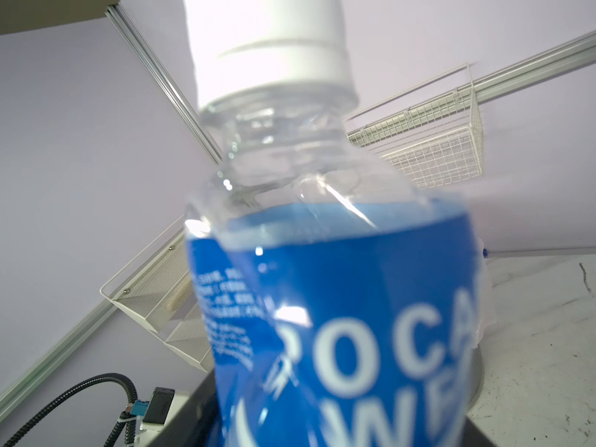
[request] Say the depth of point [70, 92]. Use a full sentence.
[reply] The range from the camera to point [70, 92] is 0.635 meters.
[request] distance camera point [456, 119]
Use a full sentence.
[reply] In this image, the depth of point [456, 119] is roughly 0.468 meters.
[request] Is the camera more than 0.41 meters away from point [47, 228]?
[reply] Yep
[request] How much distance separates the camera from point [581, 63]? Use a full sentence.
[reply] From the lens, point [581, 63] is about 0.335 meters away.
